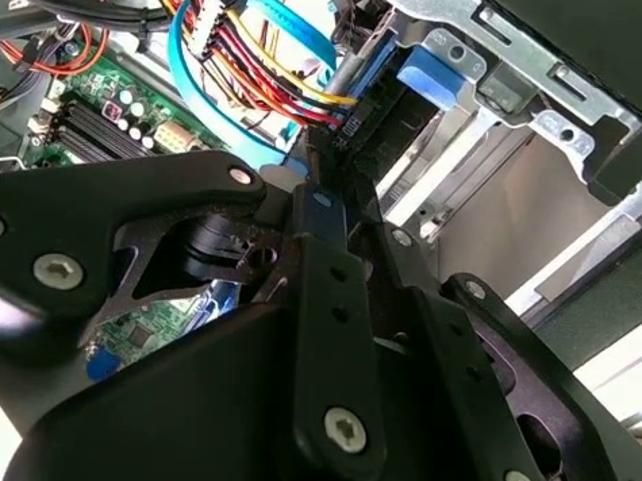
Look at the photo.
- I'm trying to figure out how much farther back the spot at pixel 537,196 is than the spot at pixel 554,285. Any idea?
A) 3.3 inches
B) 15.9 inches
C) 9.4 inches
D) 5.5 inches
- A
- The spot at pixel 566,470 and the spot at pixel 272,338: distance?
A) 3.3 inches
B) 2.2 inches
- B
- Please compare the spot at pixel 566,470 and the spot at pixel 472,312 and say which is nearer to the camera.
A) the spot at pixel 472,312
B) the spot at pixel 566,470
- B
- Estimate the camera's range to the spot at pixel 16,14.
A) 10.0 inches
B) 5.5 inches
- A
- For this photo, is the spot at pixel 465,131 or the spot at pixel 272,338 closer to the camera?
A) the spot at pixel 272,338
B) the spot at pixel 465,131
- A
- Straight-line distance, the spot at pixel 472,312 to the spot at pixel 465,131?
A) 2.3 inches
B) 4.2 inches
- A
